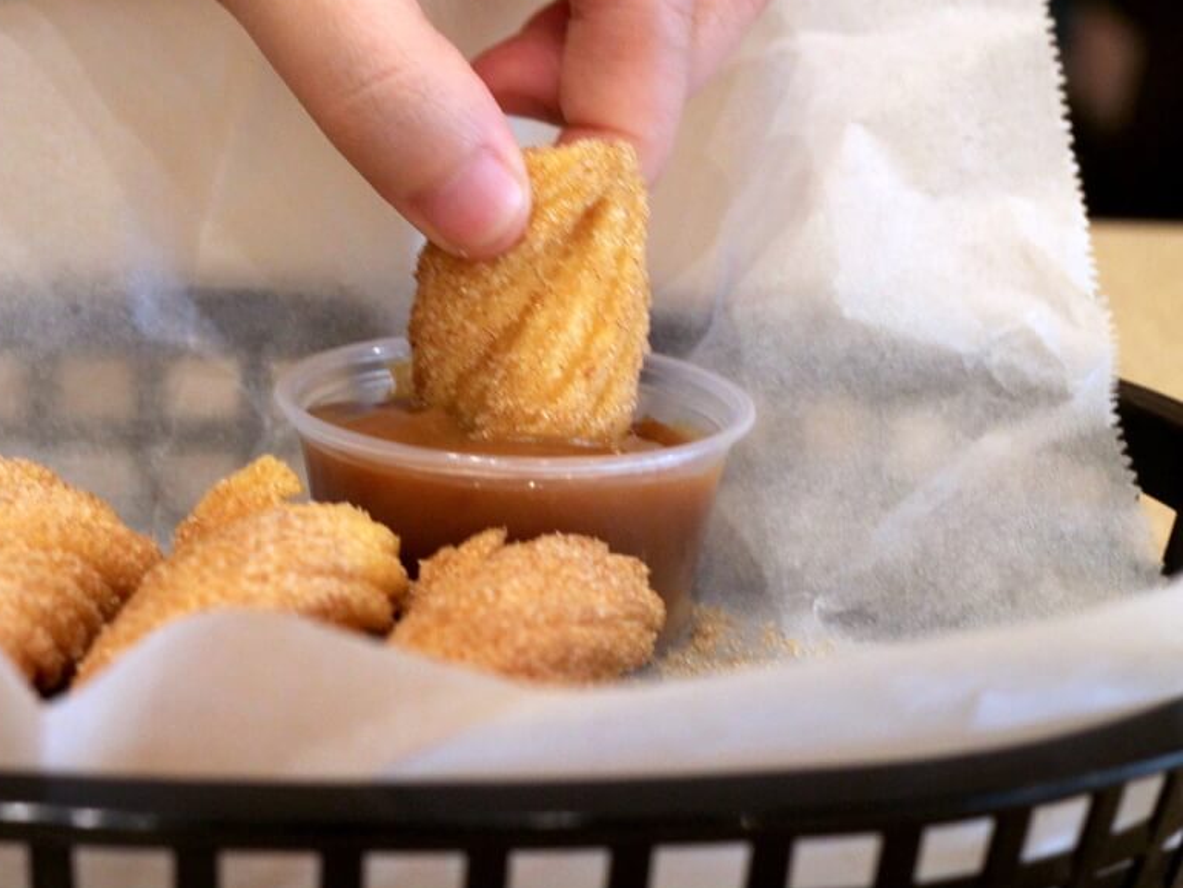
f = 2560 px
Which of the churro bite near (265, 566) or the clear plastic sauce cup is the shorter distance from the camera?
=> The churro bite.
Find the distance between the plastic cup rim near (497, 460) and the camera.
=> 349 millimeters.
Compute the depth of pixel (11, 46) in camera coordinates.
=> 404 millimeters.
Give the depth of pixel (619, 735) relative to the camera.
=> 257 millimeters.
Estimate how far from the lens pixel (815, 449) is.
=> 392 millimeters.
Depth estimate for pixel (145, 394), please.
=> 410 millimeters.
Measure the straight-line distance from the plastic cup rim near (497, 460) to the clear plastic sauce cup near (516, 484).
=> 4 millimeters.
